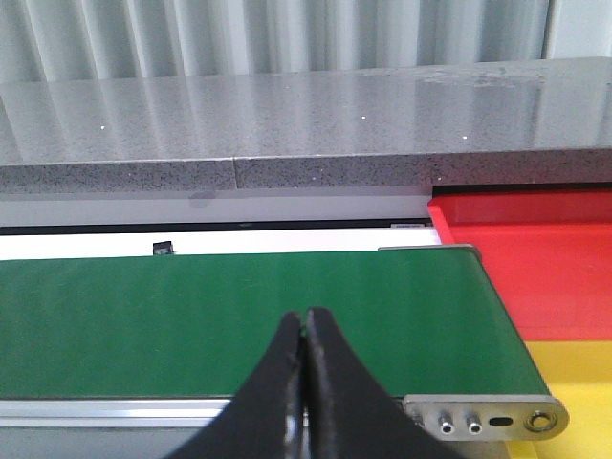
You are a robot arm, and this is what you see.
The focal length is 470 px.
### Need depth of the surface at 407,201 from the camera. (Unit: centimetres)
54.7

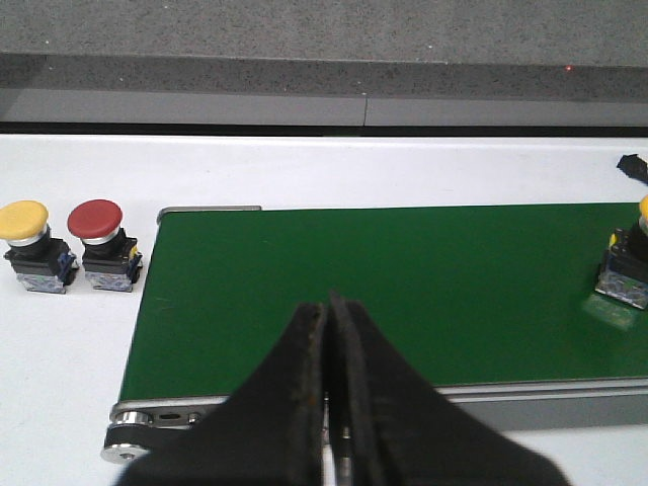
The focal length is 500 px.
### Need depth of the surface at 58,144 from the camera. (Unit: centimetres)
54.4

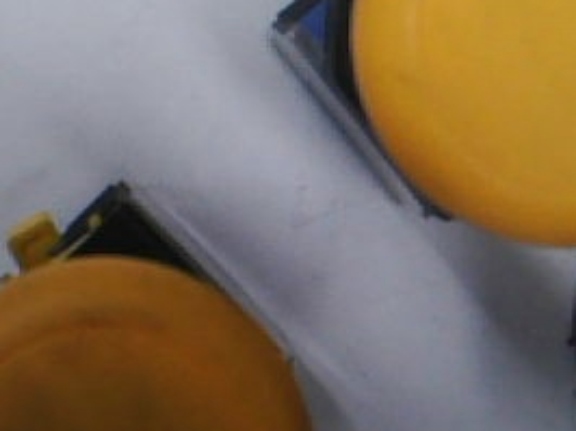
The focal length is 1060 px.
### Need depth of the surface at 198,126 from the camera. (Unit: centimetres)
16.8

